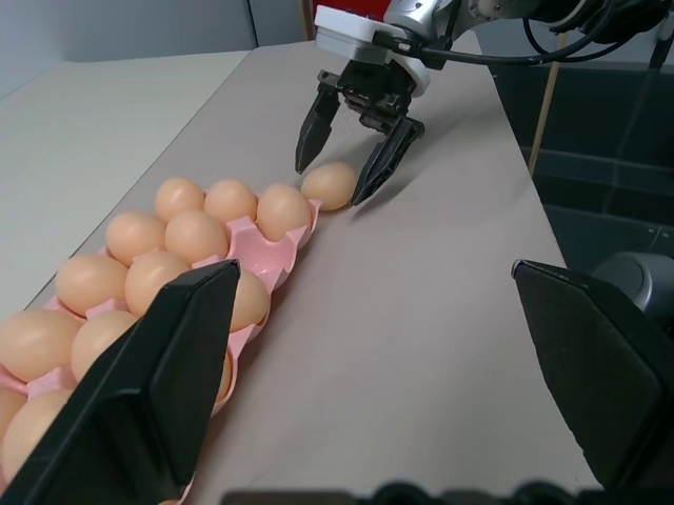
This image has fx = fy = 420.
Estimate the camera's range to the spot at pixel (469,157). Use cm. around 38.1 centimeters
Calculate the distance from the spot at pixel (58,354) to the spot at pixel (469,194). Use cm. around 30.2 centimeters
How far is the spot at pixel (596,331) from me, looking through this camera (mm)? around 71 millimeters
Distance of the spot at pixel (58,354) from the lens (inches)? around 8.7 inches
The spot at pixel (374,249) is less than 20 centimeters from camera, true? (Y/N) N
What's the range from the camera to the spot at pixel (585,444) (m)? around 0.077 meters
